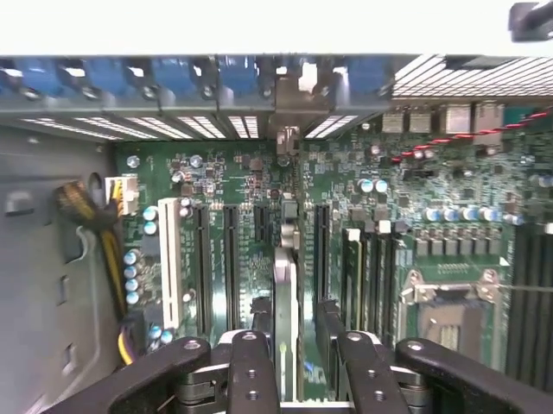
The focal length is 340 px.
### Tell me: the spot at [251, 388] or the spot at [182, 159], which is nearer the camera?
spot at [251, 388]

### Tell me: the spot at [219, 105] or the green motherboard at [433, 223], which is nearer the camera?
spot at [219, 105]

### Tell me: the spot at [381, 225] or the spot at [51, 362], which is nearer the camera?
spot at [51, 362]

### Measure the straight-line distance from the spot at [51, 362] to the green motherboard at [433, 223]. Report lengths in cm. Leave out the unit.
24.1

